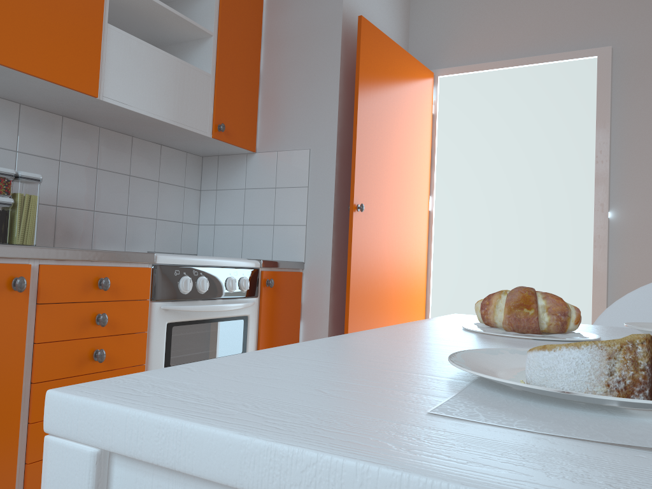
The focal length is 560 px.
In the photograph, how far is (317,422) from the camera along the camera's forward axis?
27 cm

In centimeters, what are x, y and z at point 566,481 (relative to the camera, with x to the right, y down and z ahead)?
(9, 9, 20)

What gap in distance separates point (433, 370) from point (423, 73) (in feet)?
10.0

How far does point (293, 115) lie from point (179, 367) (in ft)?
8.24

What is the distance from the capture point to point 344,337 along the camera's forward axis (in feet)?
1.95

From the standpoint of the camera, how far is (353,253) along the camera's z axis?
8.49 feet

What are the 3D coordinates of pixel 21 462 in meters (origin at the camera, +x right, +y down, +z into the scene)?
(-0.75, 0.59, 1.47)

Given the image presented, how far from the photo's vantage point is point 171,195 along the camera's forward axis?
2869 mm

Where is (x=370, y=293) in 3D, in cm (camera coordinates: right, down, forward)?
(30, 27, 273)

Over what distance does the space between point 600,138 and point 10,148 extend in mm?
2752

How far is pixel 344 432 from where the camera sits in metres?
0.25

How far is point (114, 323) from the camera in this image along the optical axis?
172 cm

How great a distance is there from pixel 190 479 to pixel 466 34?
3481 millimetres

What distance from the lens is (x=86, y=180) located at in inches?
95.2

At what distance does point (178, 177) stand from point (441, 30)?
1821 mm

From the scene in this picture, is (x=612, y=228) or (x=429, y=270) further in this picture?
(x=429, y=270)

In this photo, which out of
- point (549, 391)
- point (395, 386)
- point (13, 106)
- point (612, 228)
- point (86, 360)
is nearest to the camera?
point (549, 391)

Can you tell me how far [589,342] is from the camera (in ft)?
1.12

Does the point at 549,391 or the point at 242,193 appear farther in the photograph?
the point at 242,193

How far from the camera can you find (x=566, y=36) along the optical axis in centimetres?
306

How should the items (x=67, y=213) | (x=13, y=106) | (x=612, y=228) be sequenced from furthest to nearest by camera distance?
(x=612, y=228) > (x=67, y=213) > (x=13, y=106)

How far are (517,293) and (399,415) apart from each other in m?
0.47
